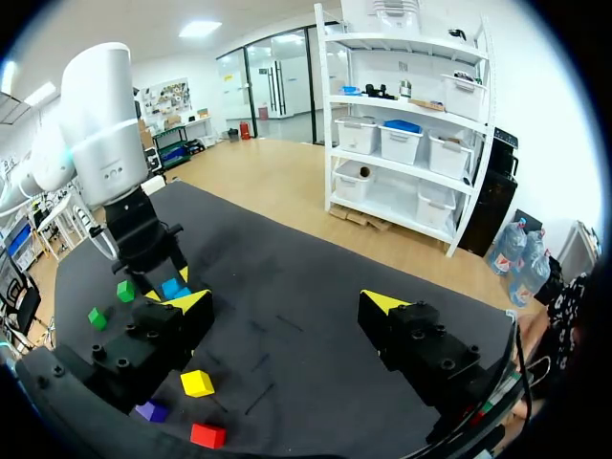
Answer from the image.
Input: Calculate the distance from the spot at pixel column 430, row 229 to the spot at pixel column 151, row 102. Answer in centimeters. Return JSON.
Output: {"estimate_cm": 438.6}
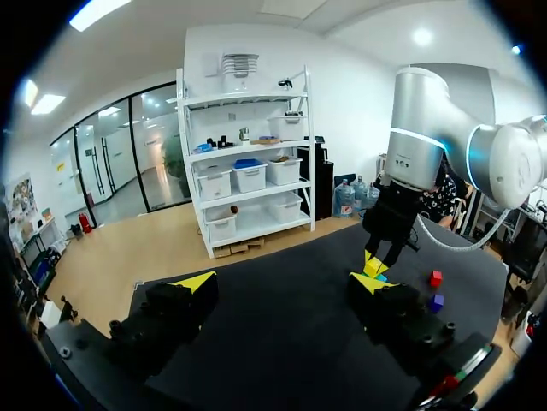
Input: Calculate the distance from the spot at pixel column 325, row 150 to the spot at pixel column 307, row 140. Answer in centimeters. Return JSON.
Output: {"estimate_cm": 48.8}
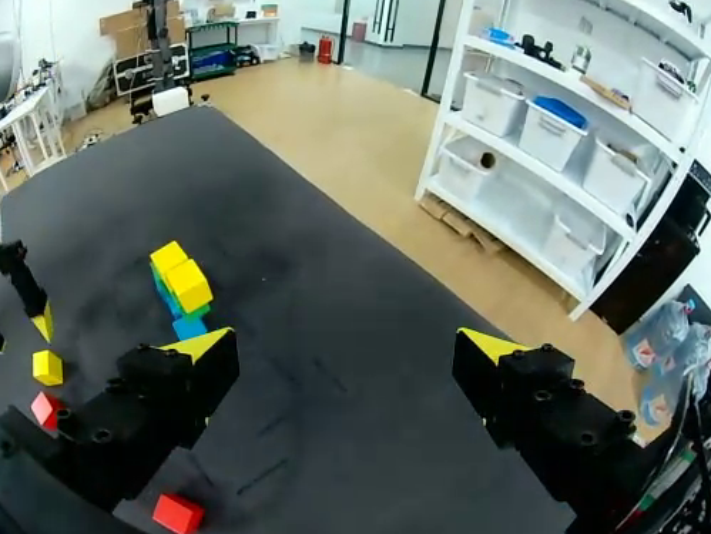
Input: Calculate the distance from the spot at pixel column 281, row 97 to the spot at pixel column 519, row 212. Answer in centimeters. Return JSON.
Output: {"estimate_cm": 230.4}
